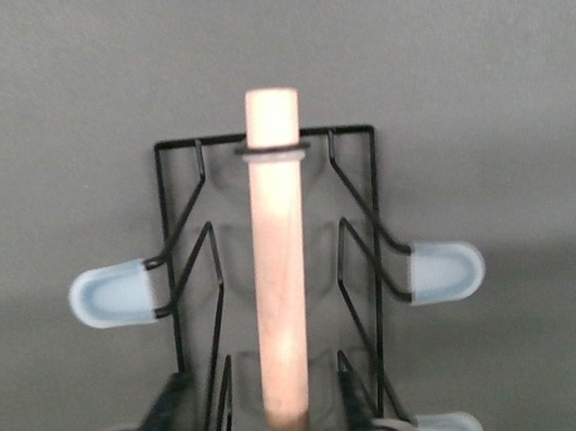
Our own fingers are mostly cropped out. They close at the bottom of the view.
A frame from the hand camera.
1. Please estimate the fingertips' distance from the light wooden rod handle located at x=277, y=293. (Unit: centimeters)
I estimate 5.4 cm.
